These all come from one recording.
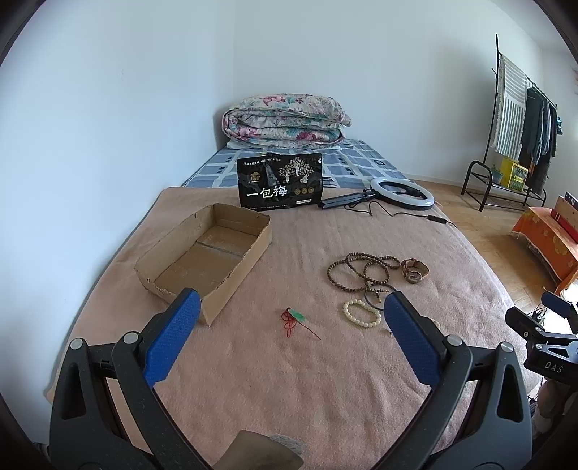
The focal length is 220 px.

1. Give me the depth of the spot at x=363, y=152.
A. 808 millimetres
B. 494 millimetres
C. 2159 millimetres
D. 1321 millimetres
D
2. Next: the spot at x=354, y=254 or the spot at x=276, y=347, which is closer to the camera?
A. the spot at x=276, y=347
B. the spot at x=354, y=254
A
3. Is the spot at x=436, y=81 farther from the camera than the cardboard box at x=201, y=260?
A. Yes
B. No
A
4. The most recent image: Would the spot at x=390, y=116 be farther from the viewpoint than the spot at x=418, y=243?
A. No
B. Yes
B
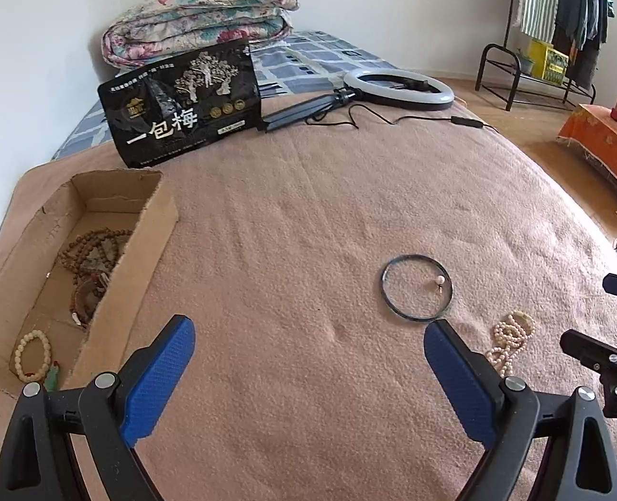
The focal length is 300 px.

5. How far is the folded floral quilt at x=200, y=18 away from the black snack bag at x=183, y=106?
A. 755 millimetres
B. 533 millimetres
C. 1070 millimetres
A
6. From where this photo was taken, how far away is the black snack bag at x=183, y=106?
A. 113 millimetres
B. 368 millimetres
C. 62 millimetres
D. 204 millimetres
B
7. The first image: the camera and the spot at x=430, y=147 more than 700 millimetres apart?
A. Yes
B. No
A
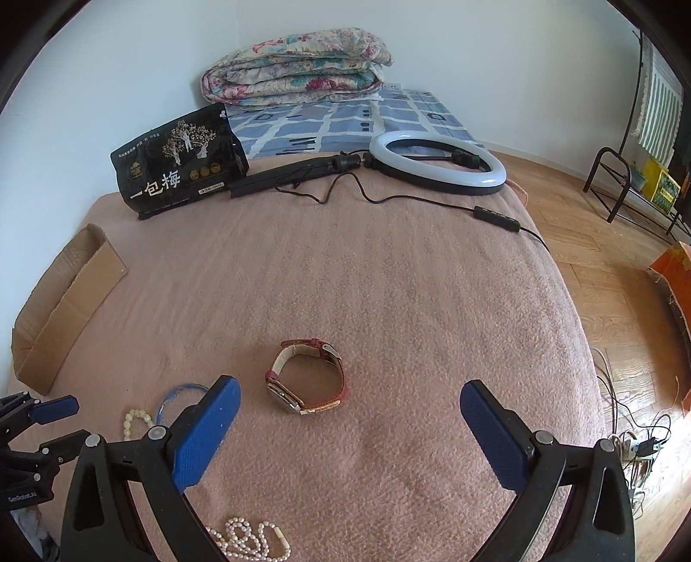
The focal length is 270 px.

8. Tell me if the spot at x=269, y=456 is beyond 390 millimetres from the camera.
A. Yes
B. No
B
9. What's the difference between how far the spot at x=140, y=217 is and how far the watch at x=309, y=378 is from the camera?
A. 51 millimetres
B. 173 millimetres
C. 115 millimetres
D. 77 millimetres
B
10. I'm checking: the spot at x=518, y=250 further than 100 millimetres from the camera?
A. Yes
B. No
A
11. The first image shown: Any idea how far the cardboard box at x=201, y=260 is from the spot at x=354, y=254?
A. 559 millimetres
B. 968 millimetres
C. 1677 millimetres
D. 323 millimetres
D
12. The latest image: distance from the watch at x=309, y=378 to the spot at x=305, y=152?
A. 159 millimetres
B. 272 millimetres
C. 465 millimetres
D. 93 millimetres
C
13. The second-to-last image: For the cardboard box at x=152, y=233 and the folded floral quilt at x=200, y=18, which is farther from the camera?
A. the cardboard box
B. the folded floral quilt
B
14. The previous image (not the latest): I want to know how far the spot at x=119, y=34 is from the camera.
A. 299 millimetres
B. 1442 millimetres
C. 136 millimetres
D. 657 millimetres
D
